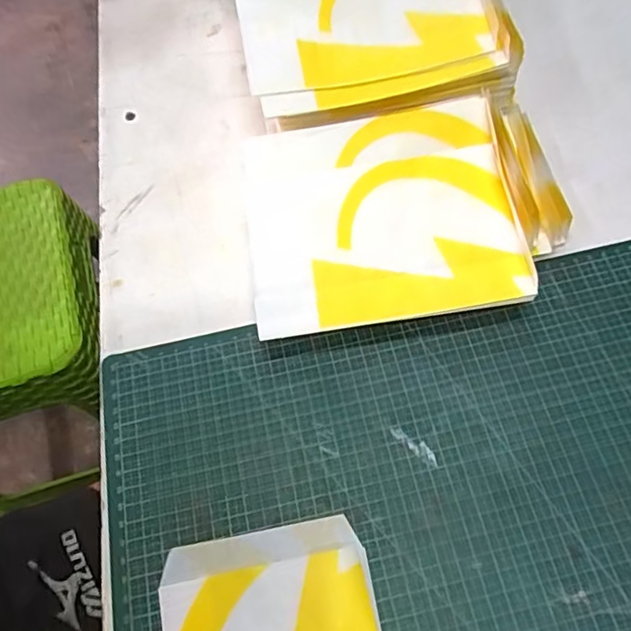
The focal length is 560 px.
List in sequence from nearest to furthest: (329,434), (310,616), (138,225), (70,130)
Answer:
(310,616) → (329,434) → (138,225) → (70,130)

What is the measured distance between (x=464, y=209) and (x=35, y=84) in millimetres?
1455

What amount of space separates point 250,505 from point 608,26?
502mm

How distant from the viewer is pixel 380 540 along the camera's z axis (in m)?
0.32

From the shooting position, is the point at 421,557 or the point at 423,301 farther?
the point at 423,301

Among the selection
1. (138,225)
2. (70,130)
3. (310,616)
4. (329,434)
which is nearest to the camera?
(310,616)

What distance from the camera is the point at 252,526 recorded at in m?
0.32

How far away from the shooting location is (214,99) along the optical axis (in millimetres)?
484

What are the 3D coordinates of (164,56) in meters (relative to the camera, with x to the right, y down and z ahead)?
(-0.138, -0.235, 0.512)

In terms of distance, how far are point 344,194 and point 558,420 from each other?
199mm

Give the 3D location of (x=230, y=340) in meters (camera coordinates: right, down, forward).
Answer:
(-0.057, 0.016, 0.376)

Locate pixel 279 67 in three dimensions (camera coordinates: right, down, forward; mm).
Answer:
(-26, -178, 404)

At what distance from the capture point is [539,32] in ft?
1.60

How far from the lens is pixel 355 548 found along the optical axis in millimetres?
306

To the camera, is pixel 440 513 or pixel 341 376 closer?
pixel 440 513

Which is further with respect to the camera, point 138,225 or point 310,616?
point 138,225

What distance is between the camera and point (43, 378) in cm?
60.7

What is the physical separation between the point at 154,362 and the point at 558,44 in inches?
16.73

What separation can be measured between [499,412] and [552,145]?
225mm

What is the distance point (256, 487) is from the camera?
1.093 feet

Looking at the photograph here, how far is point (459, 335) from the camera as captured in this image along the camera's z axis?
0.37 meters

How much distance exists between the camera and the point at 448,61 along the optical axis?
399 mm

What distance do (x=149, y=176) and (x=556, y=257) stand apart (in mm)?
314
